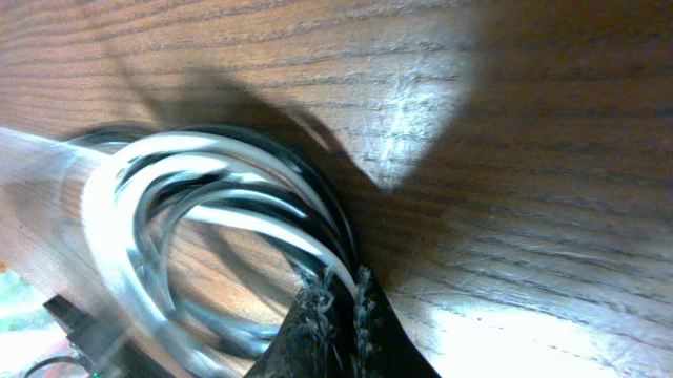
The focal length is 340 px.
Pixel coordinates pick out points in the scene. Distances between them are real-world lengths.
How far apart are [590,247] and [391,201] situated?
37 mm

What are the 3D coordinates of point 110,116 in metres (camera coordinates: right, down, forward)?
(-0.082, -0.026, 0.124)

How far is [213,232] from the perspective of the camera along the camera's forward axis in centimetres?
12.3

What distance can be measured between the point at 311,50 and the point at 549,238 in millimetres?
57

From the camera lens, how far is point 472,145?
61mm

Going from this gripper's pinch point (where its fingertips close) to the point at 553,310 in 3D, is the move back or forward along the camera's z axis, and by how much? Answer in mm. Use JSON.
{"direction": "back", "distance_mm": 26}

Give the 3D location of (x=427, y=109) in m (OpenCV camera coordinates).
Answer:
(0.017, -0.014, 0.062)

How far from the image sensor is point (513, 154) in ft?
0.190

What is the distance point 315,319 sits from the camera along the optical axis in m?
0.072

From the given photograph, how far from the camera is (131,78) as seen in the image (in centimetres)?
10.5

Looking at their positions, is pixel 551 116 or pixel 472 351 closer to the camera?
pixel 551 116

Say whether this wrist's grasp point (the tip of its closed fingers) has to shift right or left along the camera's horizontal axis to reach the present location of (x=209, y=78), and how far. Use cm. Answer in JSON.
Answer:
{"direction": "left", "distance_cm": 3.1}

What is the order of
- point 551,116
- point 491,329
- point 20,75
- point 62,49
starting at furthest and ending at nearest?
point 20,75, point 62,49, point 491,329, point 551,116

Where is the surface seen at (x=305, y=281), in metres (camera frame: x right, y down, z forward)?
(-0.008, 0.026, 0.095)

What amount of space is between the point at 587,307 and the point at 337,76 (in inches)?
2.59

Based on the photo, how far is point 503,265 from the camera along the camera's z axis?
70 mm

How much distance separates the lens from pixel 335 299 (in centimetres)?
8.4

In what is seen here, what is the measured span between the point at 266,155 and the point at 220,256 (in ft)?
0.203

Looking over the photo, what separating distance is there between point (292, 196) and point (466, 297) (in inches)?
1.90

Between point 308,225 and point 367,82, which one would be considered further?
point 308,225

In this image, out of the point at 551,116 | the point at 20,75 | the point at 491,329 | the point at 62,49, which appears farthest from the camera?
the point at 20,75

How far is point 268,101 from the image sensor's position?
81 mm

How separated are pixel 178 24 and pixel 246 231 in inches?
2.43

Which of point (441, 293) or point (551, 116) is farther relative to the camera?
point (441, 293)

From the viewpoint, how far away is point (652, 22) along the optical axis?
4.1 cm

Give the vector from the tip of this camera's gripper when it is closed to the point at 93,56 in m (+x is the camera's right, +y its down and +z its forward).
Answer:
(-0.079, -0.078, 0.016)

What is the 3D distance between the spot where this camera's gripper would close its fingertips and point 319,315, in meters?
0.020
